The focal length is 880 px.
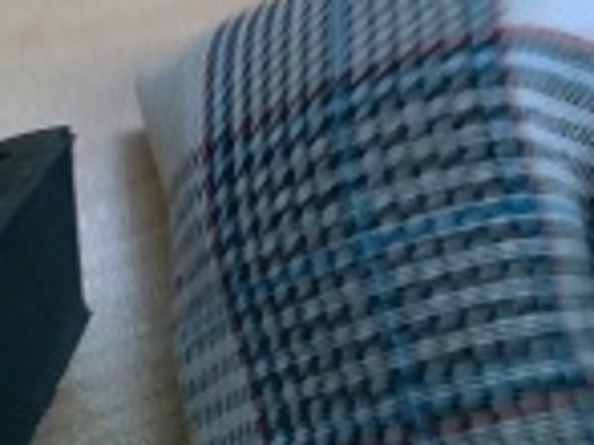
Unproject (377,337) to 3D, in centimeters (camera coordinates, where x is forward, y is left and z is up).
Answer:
(10.6, -0.9, -1.3)

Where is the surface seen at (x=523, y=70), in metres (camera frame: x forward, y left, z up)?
(0.107, -0.027, 0.019)

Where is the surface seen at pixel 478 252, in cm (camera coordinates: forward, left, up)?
(10.5, -2.1, -0.3)

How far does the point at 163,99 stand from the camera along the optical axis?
124 mm

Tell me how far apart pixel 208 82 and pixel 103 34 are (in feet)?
0.087

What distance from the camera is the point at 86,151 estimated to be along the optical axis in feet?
0.414

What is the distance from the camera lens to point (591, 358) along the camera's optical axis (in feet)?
0.287

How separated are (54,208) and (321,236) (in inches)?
1.37

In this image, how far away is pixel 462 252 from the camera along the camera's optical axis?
0.346 ft

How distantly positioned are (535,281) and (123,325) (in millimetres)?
53

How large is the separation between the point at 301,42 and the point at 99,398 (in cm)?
5.3

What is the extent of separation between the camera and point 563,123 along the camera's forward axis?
9.7cm

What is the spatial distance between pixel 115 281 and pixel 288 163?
30 mm

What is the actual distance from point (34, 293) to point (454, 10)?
0.201ft

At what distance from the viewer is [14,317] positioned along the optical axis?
0.255 feet

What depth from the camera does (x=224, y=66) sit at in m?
0.118

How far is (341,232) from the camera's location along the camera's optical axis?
0.357ft

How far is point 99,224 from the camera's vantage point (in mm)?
123
